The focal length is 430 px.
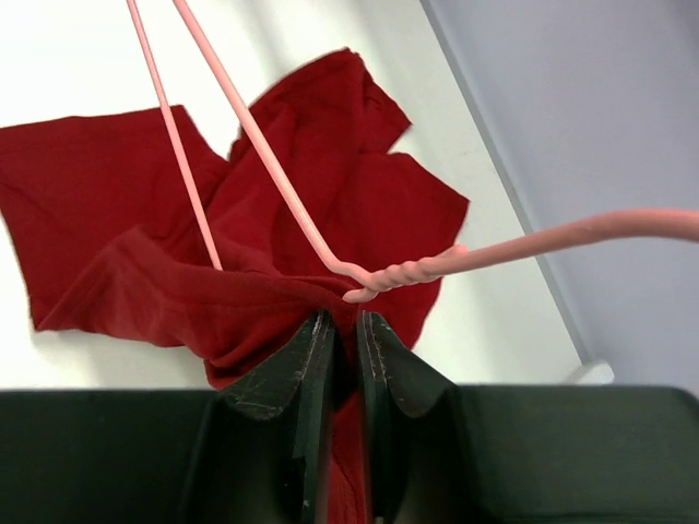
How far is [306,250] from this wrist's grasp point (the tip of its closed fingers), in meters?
0.284

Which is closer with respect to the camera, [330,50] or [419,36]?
[330,50]

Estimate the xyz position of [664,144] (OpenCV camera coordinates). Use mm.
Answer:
(342, -124, 455)

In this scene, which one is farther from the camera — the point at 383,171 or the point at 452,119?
the point at 452,119

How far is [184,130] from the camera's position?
432mm

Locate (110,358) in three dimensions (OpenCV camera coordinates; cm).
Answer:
(-20.6, 8.6, 37.4)

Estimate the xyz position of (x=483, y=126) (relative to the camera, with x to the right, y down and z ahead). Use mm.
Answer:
(200, -195, 622)

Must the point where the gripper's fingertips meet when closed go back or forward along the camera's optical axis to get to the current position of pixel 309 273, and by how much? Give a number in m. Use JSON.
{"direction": "forward", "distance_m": 0.274}

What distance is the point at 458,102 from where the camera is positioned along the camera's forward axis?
2.001 feet

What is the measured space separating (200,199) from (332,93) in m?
0.192

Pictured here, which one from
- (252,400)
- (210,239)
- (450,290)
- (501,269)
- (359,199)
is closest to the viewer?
(252,400)

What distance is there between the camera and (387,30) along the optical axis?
0.583 m

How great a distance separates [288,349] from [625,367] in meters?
0.628

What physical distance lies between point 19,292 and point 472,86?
0.603m

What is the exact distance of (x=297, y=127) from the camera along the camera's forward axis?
47.6 centimetres

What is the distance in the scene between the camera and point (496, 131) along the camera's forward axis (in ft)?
2.038

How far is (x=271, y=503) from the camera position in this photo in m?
0.058

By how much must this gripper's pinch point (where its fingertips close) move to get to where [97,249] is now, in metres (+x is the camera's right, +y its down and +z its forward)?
(-0.223, -0.031, 0.234)

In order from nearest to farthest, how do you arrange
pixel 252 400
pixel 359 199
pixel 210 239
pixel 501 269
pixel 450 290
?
pixel 252 400
pixel 210 239
pixel 359 199
pixel 450 290
pixel 501 269

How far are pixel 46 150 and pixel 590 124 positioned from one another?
57.9 cm

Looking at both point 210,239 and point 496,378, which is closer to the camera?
point 210,239

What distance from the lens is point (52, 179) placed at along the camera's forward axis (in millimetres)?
378

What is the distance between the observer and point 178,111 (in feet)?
1.430

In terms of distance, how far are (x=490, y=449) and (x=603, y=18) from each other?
1.907ft

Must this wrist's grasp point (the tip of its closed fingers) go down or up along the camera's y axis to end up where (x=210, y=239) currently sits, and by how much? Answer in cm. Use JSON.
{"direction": "up", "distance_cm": 4.0}

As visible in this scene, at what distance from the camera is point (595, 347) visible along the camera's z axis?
1.981 feet

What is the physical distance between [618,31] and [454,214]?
0.260m
